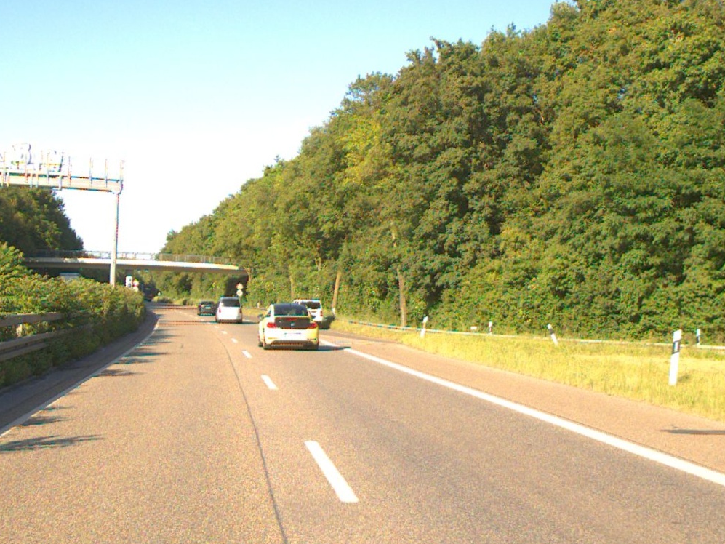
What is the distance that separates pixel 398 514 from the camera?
28.4ft

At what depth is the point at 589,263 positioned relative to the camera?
50983 millimetres

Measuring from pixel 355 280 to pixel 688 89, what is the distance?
1225 inches

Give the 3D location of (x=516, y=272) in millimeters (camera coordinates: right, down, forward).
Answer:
(7047, 26, 54492)

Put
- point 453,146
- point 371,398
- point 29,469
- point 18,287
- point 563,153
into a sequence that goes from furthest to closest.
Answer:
point 453,146
point 563,153
point 18,287
point 371,398
point 29,469

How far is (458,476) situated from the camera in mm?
10686

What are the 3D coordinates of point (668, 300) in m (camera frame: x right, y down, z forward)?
(12.13, 1.09, 47.57)

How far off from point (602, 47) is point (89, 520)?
51.4 metres

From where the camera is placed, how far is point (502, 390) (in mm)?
21430

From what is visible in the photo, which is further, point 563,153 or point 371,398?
point 563,153

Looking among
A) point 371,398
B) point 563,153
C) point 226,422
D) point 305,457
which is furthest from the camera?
point 563,153

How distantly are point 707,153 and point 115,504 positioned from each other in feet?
126

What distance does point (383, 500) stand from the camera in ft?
30.4

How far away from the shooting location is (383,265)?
7223cm

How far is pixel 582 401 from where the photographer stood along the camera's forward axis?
19603 millimetres

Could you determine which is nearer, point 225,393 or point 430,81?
point 225,393

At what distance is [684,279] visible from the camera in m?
49.3

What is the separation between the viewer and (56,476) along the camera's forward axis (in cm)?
1009

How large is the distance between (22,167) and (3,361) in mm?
52322

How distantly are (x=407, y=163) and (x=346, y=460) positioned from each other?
5390cm

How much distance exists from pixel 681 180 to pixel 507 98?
55.2 feet

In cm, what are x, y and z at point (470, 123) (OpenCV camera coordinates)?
(565, -747, 6272)
